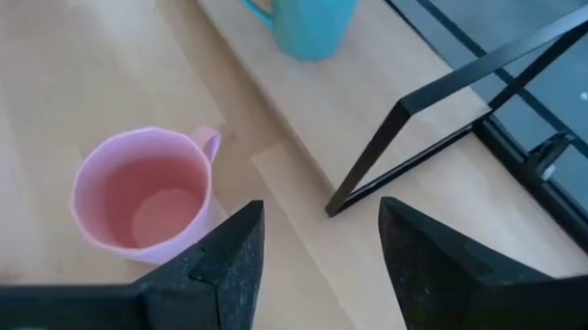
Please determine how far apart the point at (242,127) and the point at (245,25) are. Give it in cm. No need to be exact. roughly 11 centimetres
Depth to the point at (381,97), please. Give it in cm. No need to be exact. roughly 34 centimetres
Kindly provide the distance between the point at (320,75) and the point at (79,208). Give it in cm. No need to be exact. roughly 24 centimetres
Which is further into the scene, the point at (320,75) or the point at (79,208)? the point at (320,75)
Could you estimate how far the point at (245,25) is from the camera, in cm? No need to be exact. roughly 37 centimetres
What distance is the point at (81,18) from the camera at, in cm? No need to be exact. roughly 40 centimetres
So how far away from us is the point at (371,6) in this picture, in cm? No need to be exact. roughly 40 centimetres
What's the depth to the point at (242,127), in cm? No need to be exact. roughly 36 centimetres
